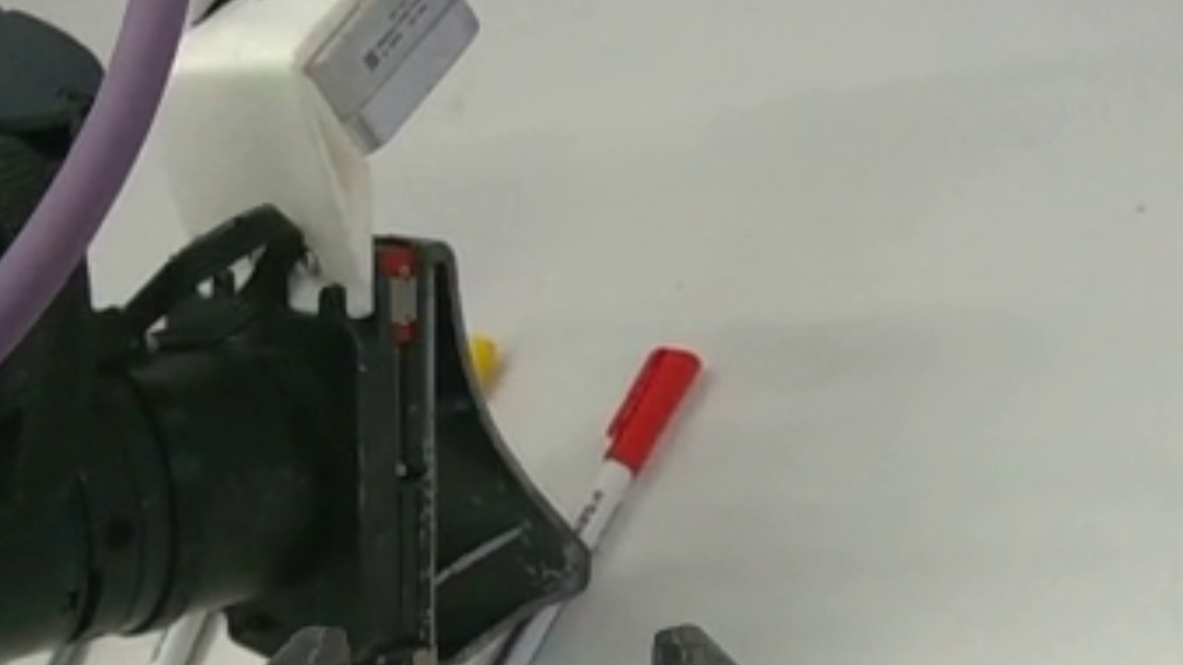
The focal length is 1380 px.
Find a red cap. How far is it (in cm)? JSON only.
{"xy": [670, 372], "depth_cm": 40.2}
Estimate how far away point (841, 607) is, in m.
0.36
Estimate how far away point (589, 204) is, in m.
0.46
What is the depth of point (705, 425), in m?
0.40
